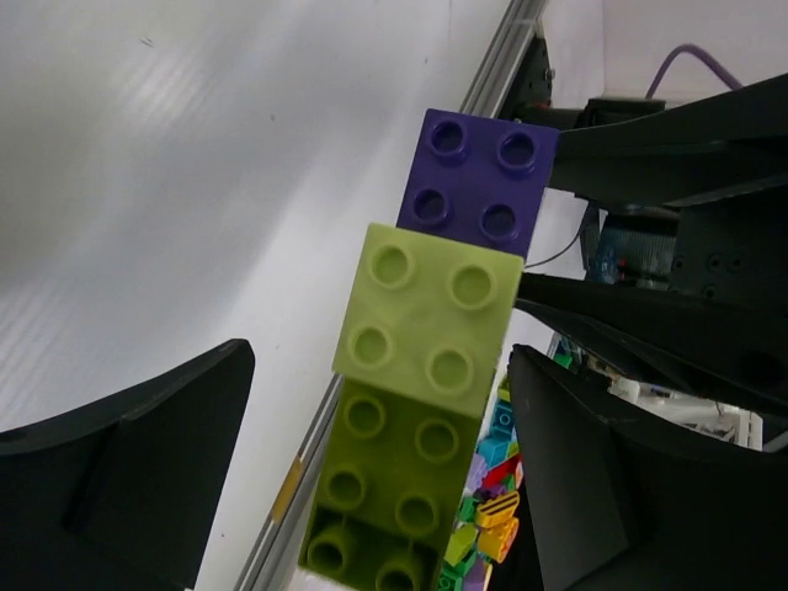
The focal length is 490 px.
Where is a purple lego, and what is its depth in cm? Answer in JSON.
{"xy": [480, 171], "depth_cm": 11.2}
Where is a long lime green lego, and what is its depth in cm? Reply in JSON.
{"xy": [427, 314], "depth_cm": 9.4}
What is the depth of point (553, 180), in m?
0.147
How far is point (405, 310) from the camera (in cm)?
9.4
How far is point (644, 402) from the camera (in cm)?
101.4
